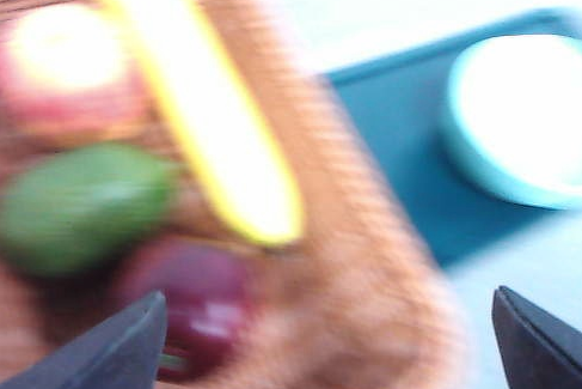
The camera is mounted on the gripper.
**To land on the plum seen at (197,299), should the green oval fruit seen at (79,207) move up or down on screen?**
down

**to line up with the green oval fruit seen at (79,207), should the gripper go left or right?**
left

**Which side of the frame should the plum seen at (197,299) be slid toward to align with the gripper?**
right

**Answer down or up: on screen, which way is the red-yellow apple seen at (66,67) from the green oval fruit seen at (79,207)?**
up

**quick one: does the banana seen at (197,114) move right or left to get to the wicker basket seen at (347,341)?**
right

